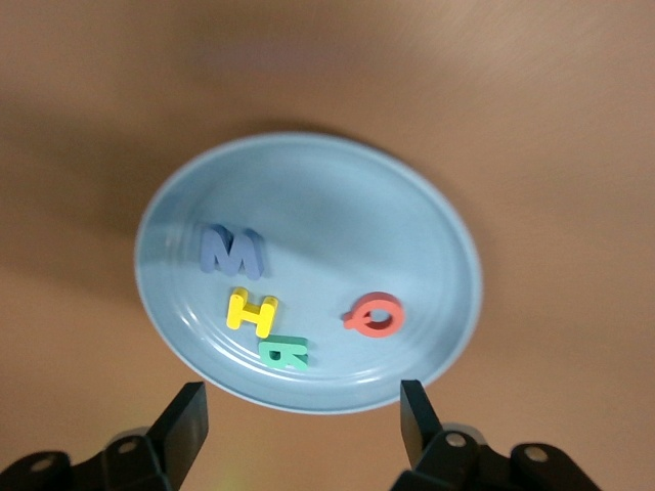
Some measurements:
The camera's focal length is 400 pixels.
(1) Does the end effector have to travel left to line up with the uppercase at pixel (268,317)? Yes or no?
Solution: yes
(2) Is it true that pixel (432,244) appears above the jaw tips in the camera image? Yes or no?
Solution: yes
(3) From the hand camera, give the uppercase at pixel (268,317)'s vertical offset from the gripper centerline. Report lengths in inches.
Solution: up: 0.2
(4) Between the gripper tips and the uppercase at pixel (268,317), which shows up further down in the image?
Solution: the gripper tips
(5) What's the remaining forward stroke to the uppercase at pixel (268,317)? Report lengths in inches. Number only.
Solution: 3.5
